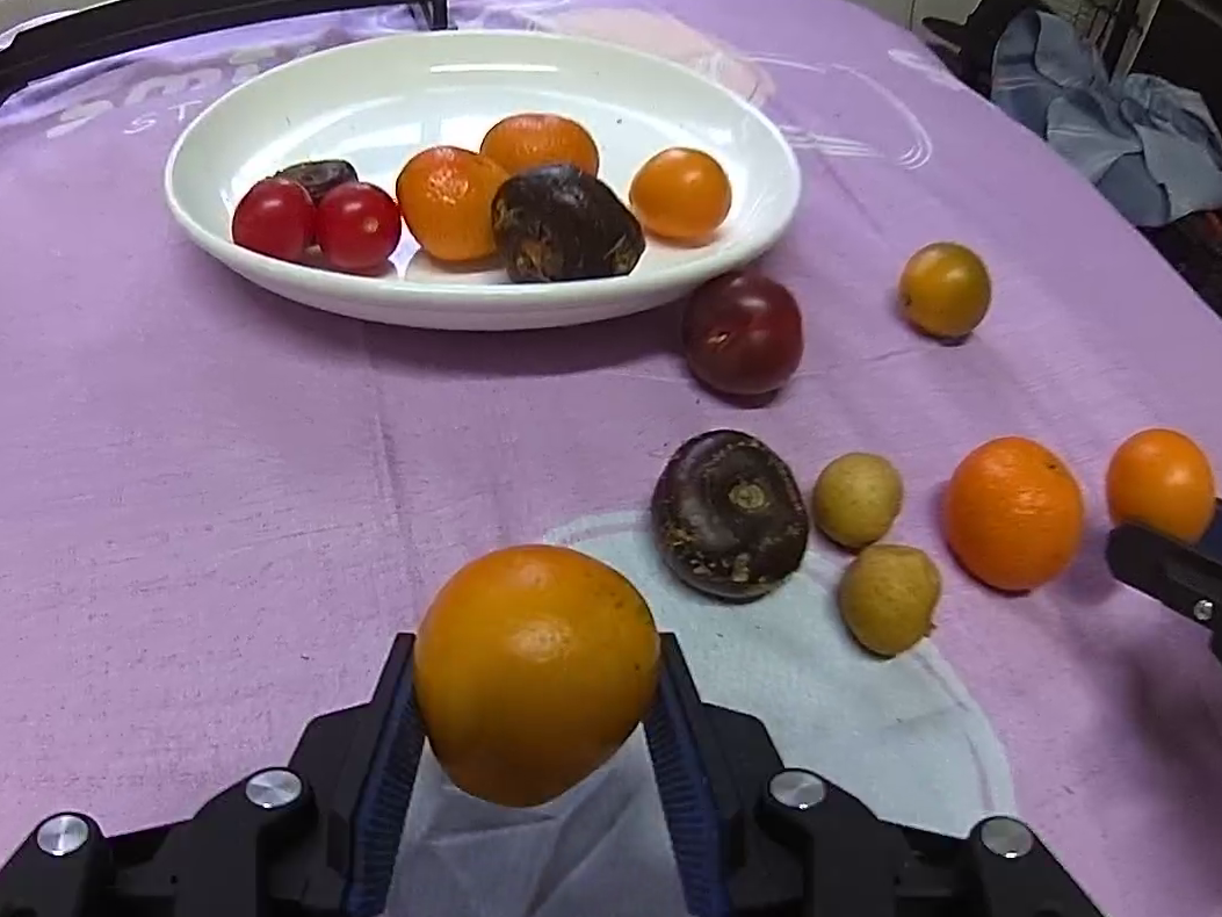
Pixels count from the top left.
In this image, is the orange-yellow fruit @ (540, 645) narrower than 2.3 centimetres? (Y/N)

N

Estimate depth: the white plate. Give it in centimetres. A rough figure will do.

32 centimetres

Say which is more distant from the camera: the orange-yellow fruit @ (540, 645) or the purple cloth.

the purple cloth

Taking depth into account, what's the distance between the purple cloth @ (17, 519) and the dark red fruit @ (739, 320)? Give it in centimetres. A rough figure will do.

22 centimetres

